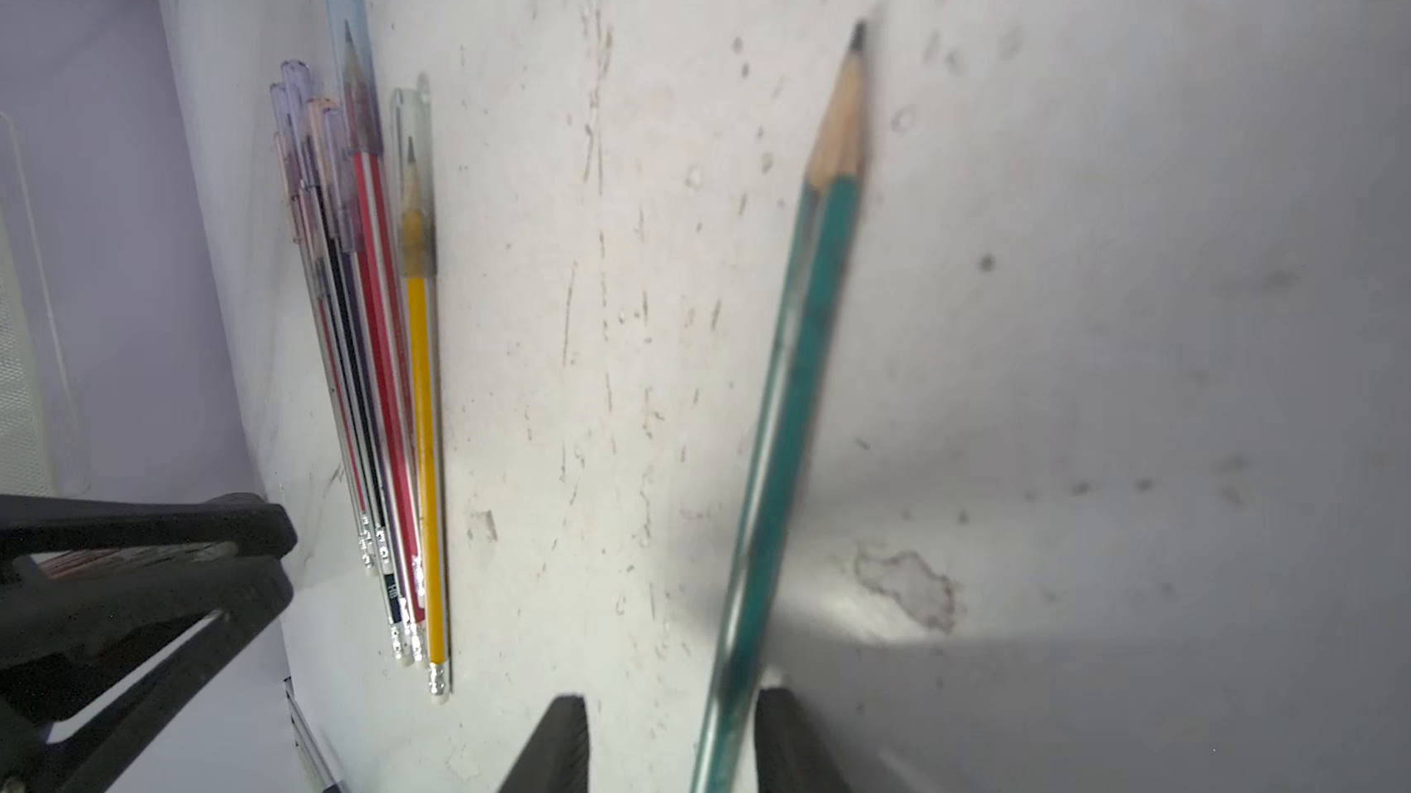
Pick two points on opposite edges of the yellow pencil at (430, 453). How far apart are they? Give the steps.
Real size ≈ 18.6 cm
Edges: (410, 141), (447, 696)
Size in the image = sqrt((447 - 410)^2 + (696 - 141)^2) = 556 px
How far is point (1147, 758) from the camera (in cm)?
6.0
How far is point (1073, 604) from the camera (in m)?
0.06
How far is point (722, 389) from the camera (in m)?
0.10
